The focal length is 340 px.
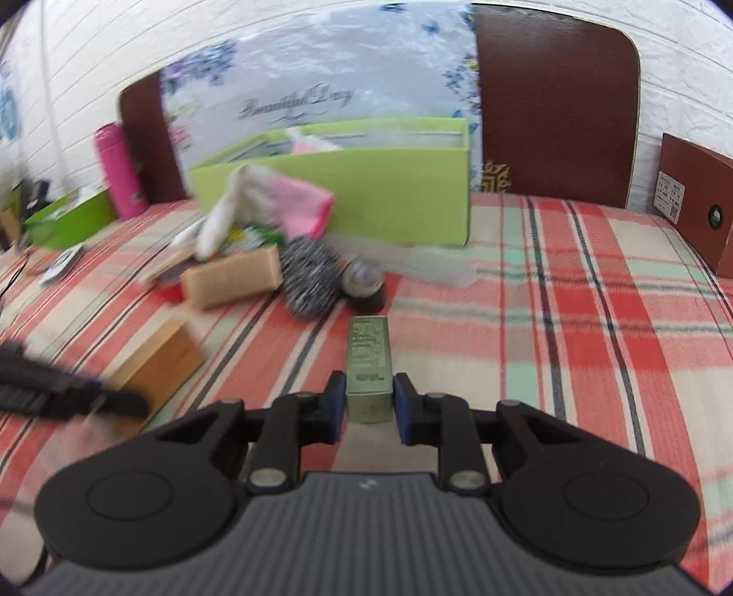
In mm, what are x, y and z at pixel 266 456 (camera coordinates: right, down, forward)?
(-21, 33, 64)

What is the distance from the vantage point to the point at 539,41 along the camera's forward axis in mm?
269

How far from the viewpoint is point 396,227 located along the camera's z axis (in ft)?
0.950

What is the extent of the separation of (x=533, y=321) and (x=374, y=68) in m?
0.337

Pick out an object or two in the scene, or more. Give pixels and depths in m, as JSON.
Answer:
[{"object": "olive carton", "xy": [369, 361], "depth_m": 0.141}]

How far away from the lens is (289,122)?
1.361 feet

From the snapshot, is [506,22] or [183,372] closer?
[183,372]

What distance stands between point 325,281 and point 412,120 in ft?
0.839

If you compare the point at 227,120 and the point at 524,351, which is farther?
the point at 227,120

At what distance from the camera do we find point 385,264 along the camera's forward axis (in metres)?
0.276

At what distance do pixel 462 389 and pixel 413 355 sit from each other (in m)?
0.038

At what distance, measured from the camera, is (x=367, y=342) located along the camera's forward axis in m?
0.151

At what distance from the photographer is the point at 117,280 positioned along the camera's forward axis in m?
0.322

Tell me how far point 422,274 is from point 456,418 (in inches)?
7.28

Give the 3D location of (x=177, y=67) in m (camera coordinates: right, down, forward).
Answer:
(-0.307, -0.370, 0.393)

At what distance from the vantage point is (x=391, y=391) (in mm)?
127

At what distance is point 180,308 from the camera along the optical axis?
10.46 inches

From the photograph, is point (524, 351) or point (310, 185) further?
point (310, 185)
